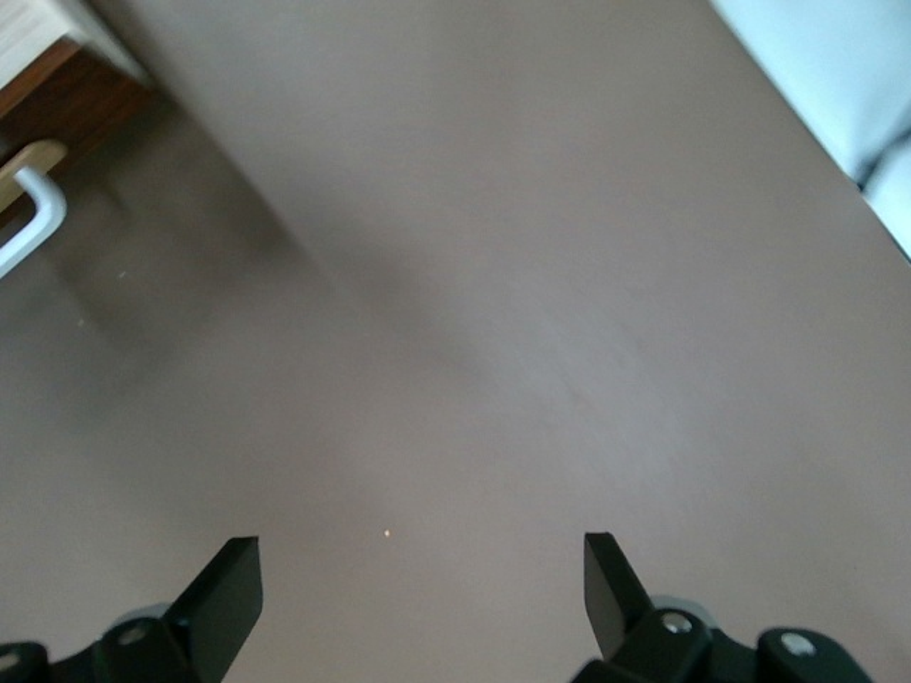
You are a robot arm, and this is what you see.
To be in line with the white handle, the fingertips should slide 22.8 cm to the left.
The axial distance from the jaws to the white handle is 17.4 cm.
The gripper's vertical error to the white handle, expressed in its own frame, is 12.5 cm up.
